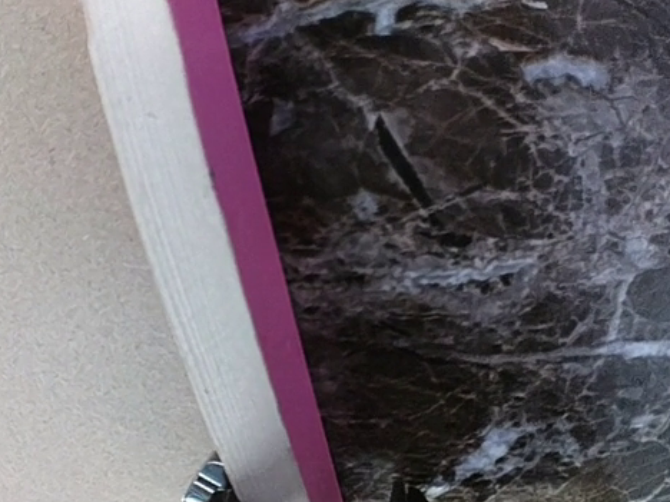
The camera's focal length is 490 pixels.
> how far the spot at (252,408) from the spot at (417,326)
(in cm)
They're about 3.3 cm apart.
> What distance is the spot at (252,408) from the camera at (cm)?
7.6 cm.
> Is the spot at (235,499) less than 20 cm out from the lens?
yes
